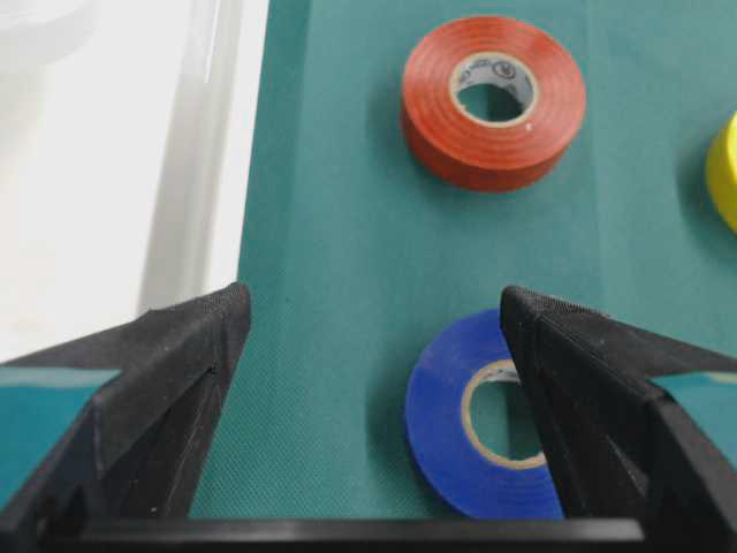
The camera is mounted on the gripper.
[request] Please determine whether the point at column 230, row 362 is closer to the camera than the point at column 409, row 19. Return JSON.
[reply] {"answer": true}
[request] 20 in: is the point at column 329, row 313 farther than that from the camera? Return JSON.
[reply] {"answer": false}
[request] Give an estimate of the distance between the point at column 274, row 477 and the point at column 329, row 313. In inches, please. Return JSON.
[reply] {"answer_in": 2.5}
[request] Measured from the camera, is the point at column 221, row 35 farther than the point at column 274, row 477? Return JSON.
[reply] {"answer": true}
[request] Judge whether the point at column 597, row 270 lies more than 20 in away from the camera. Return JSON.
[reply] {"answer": false}
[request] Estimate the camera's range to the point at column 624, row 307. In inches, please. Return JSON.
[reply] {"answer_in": 11.1}
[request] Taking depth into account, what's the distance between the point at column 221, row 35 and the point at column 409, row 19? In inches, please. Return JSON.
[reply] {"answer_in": 3.4}
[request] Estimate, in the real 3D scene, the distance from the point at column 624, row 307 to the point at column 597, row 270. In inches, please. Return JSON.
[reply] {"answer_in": 0.7}
